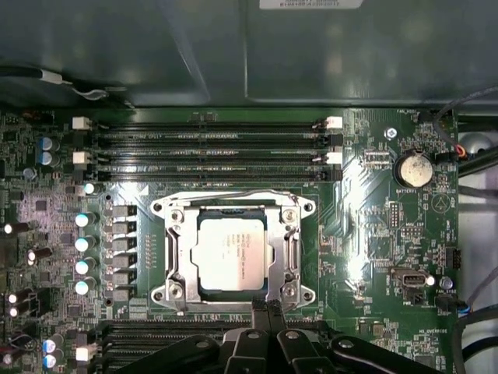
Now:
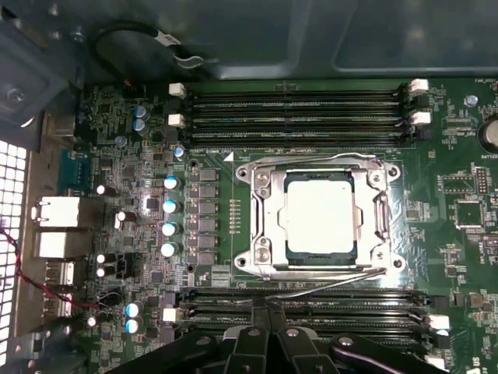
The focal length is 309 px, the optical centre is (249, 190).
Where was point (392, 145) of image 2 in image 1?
[309, 179]
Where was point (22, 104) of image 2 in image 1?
out of view
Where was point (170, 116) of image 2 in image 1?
[74, 154]
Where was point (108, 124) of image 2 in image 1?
[15, 153]
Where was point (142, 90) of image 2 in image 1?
[49, 117]
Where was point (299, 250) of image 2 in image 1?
[211, 287]
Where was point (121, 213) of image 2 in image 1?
[31, 253]
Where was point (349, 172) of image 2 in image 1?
[263, 209]
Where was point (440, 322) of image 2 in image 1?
hidden
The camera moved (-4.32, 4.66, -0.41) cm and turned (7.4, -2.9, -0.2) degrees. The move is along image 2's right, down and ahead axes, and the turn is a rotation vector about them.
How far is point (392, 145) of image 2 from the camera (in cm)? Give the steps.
Match in image 1: (309, 179)
Lens distortion: small
Without the rotation = (309, 179) rotated by (-7.4, 2.9, 0.2) degrees = (326, 219)
Shift in y = 219 - 145 = 74 px
Pixels from centre = 219 - 190 = 29 px
Depth = (focal length × move down - pixels from centre × move ahead) / shift = (309 × 4.66 - 29 × (-0.41)) / 74 = (1439.94 - (-11.89)) / 74 = 1451.83 / 74 = 19.6 cm
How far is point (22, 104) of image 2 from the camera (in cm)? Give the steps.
Match in image 1: out of view, so can't triangulate
Depth ≈ 14.4 cm
